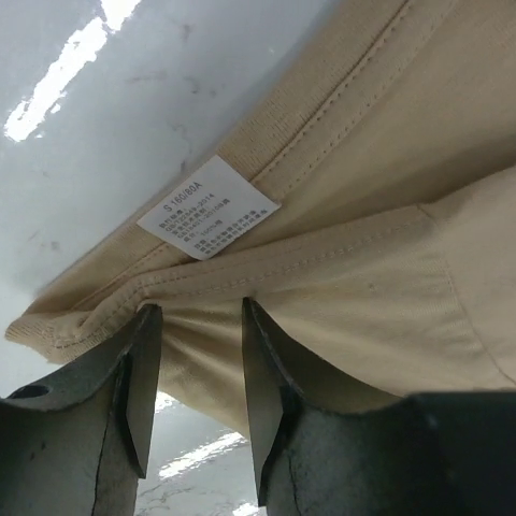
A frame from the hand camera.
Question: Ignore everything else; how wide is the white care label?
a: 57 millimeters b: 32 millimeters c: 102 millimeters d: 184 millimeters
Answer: b

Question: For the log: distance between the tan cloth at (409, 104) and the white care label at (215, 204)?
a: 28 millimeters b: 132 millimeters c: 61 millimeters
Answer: c

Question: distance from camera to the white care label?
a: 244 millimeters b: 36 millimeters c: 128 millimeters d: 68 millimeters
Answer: c

